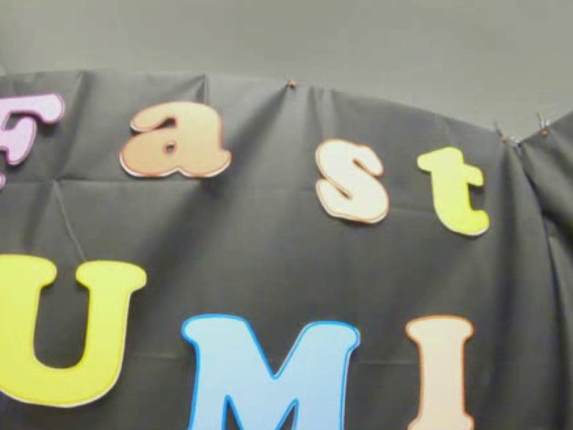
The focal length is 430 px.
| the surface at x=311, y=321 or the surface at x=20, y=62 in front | the surface at x=311, y=321 |
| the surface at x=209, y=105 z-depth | 40.3 inches |
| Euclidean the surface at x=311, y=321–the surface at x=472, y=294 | 15.9 inches |
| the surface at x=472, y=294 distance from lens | 35.5 inches |
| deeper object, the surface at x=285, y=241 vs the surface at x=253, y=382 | the surface at x=285, y=241 |
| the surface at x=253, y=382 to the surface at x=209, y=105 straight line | 29.4 inches |
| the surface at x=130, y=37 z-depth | 85.4 inches |
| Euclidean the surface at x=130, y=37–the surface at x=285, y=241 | 79.0 inches |
